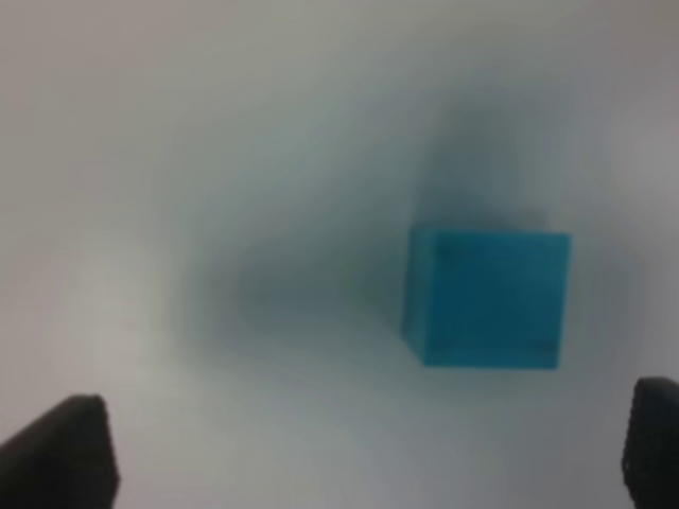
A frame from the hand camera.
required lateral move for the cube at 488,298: Right.
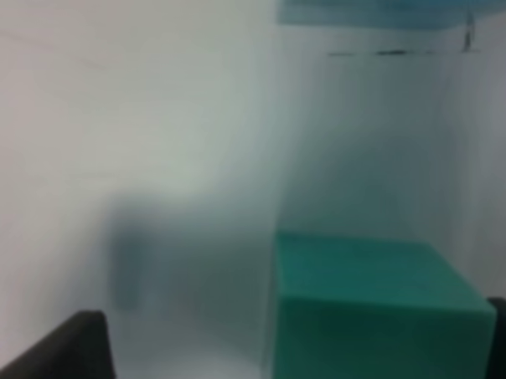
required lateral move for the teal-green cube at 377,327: Right.
